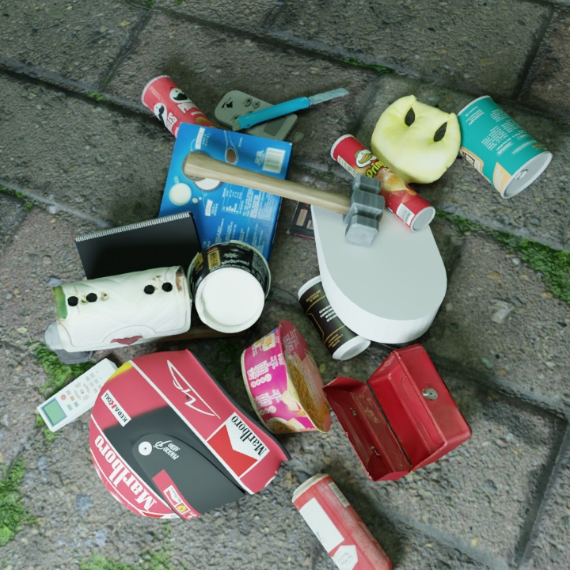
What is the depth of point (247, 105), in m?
1.35
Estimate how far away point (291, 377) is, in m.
1.05
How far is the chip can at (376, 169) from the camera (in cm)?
123.0
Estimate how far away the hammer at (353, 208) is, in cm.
116.0
